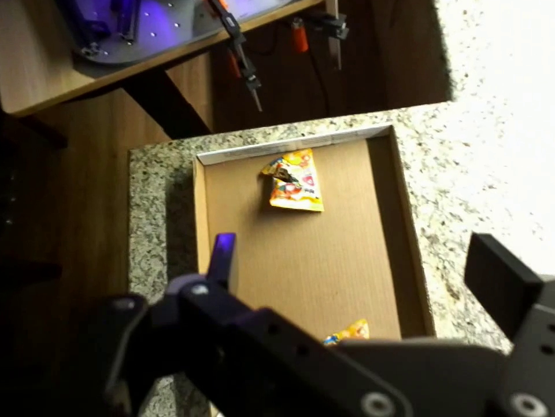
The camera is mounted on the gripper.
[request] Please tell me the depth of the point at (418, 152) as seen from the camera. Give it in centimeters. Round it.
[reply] 68
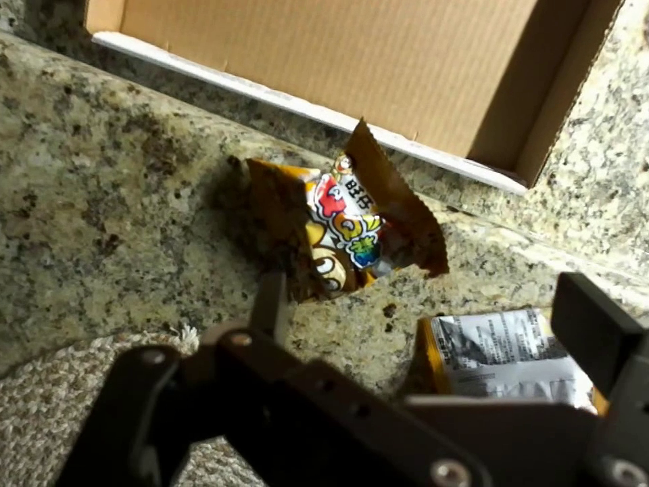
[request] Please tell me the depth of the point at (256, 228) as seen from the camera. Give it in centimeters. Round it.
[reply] 29
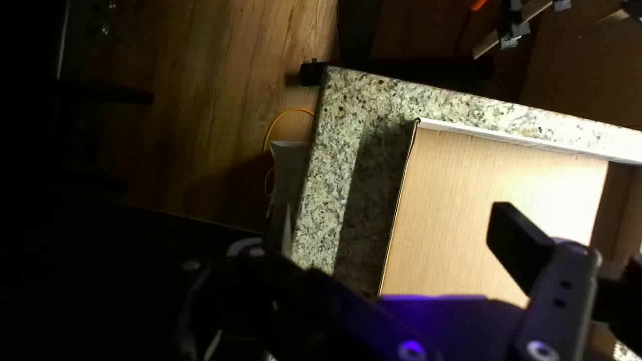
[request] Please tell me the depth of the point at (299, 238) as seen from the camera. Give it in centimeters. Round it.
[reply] 54
